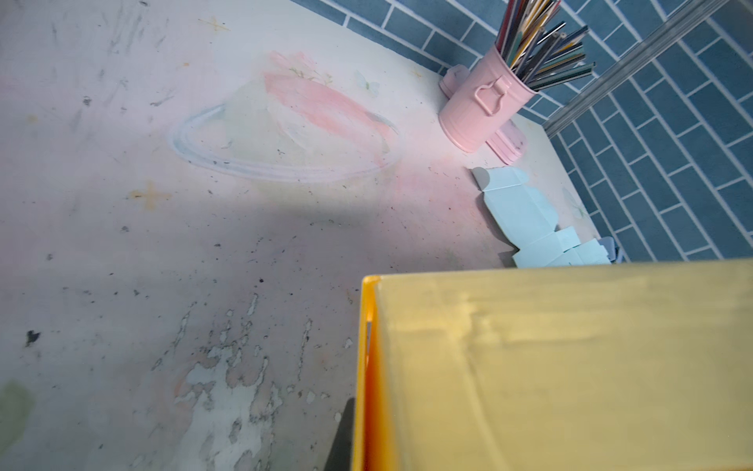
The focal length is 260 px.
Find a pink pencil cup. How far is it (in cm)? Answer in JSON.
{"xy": [492, 94], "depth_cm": 38.1}
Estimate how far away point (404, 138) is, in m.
0.39
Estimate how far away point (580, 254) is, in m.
0.51
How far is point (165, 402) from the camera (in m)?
0.16
